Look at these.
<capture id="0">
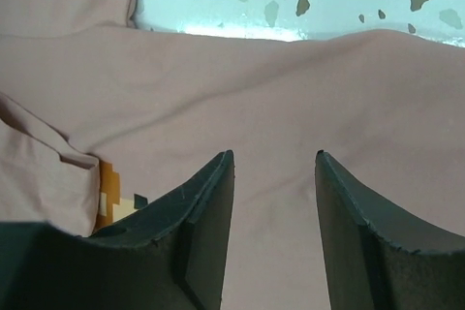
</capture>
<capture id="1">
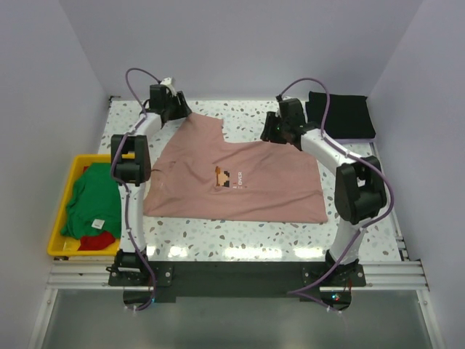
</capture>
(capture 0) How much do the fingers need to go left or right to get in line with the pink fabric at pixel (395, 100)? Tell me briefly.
Probably 73 millimeters to the right.
